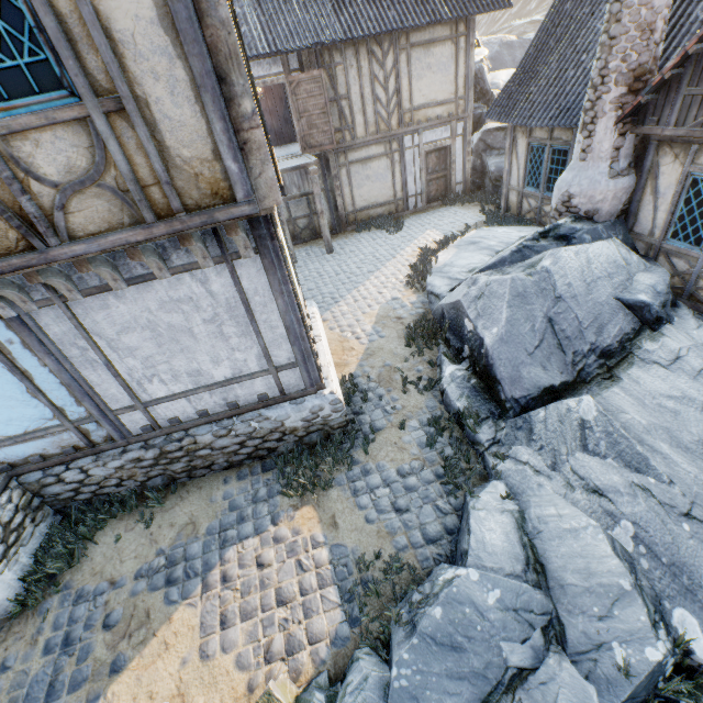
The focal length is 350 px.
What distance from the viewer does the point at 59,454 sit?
5375 mm

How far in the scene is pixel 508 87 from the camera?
10.9 m

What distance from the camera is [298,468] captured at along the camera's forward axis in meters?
5.72

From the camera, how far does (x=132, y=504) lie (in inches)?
225

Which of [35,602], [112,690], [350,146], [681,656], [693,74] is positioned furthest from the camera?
[350,146]

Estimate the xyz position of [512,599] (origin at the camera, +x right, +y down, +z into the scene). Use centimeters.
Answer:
(169, 260, 369)

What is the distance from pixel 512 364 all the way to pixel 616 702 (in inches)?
157

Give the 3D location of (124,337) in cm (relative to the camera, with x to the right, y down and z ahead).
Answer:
(-292, -18, 452)

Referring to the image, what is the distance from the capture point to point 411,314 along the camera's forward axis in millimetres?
8820

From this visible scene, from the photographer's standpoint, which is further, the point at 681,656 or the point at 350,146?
the point at 350,146

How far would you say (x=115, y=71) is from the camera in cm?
265

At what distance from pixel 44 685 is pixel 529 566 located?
576cm

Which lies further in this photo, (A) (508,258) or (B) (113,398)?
(A) (508,258)

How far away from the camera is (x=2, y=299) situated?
389 centimetres

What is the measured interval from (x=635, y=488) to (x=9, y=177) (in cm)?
720

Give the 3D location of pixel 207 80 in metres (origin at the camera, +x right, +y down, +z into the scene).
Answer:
(-1.14, -2.14, 2.78)

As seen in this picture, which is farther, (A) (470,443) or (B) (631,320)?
(B) (631,320)

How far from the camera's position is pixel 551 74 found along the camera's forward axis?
9.61 m

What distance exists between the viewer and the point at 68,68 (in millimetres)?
2586

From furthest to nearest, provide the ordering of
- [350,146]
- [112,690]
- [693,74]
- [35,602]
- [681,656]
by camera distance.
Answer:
[350,146] > [693,74] > [35,602] > [112,690] > [681,656]

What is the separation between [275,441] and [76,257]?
12.2 feet

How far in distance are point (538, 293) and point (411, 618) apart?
17.8ft

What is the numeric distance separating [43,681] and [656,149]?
12.7 m
